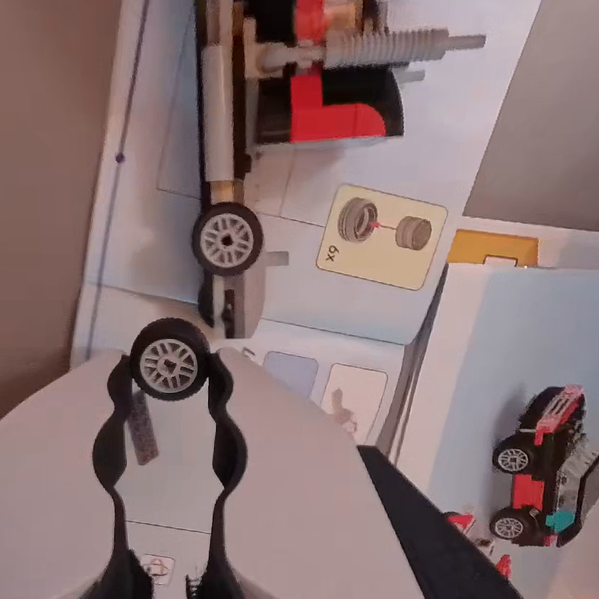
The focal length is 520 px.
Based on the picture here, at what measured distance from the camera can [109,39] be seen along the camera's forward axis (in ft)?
0.565

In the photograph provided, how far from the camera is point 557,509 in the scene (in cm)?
25.1

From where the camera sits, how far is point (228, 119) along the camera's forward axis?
14.9 centimetres

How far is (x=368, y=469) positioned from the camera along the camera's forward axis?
91 mm

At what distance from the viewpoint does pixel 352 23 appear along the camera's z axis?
0.508 feet
